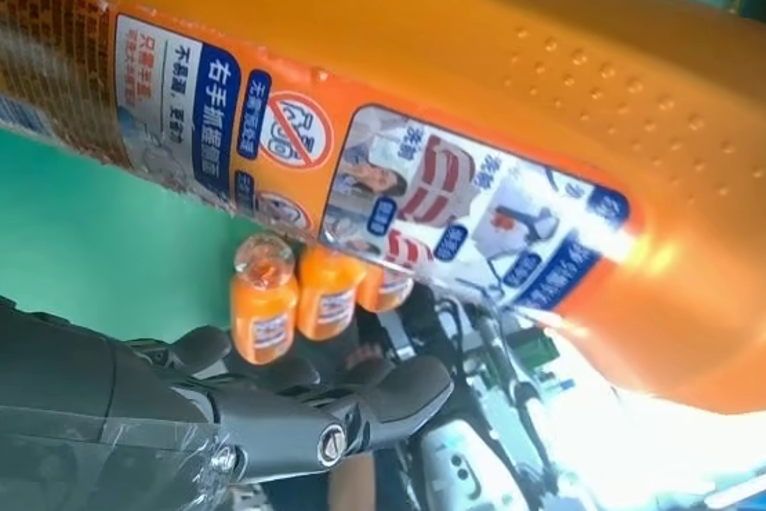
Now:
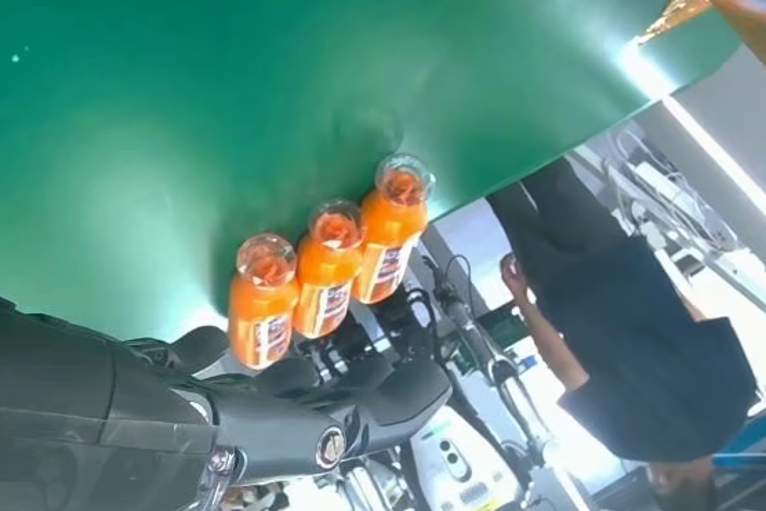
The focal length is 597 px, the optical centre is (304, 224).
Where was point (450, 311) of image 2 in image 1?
[478, 325]
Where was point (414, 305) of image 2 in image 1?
[442, 316]
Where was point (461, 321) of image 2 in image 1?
[488, 336]
